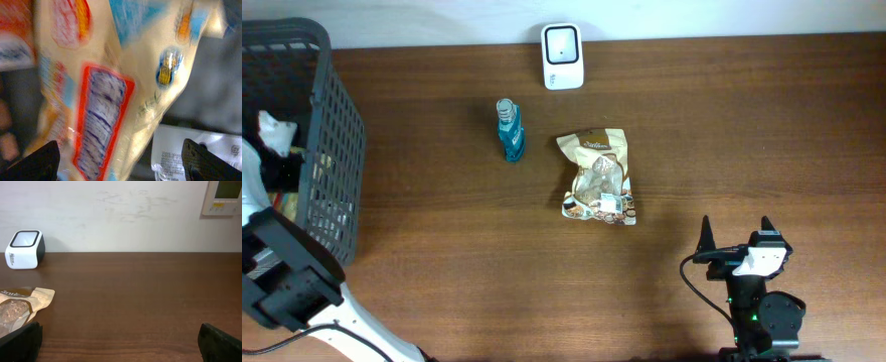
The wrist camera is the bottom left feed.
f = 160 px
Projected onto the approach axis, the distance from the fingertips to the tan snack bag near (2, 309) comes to 169 mm.
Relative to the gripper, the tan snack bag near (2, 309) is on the left.
